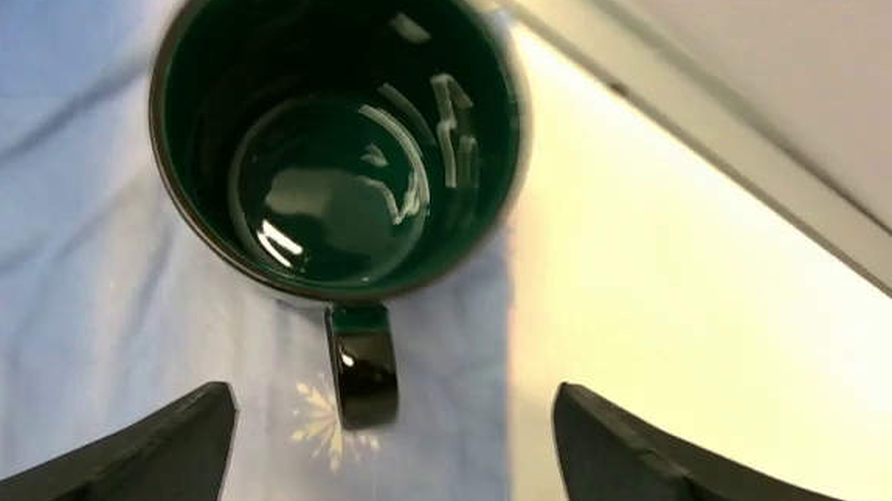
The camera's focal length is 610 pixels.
Query: How far is the dark green mug from where the fingertips are in metres? Answer in a sentence.
Result: Distance is 0.104 m.
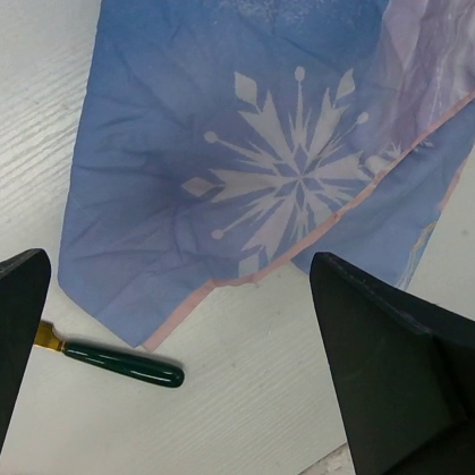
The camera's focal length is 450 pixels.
Query: How far is the cloth at <277, 67> from where the fingertips are in metres? Answer in a sentence.
Result: Distance is 0.175 m.
